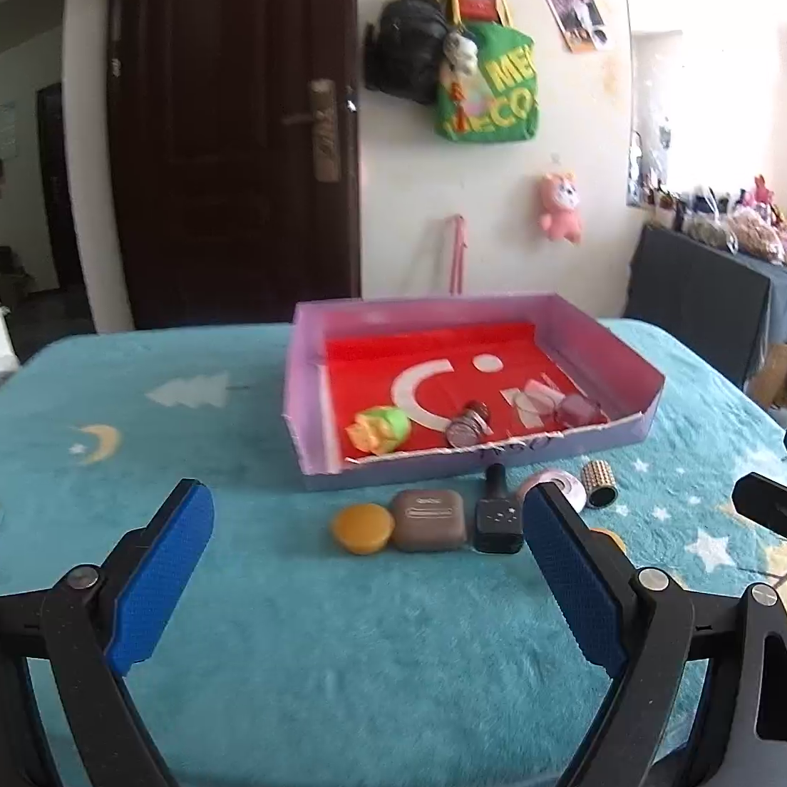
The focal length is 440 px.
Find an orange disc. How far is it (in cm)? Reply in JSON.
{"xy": [363, 527], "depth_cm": 26.4}
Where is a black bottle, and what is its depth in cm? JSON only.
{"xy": [499, 515], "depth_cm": 26.2}
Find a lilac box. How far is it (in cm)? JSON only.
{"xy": [633, 361], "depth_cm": 35.9}
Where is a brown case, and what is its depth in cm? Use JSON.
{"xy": [430, 519], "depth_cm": 26.6}
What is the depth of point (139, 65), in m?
0.948
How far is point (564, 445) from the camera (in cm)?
31.7
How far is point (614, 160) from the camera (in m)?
1.281
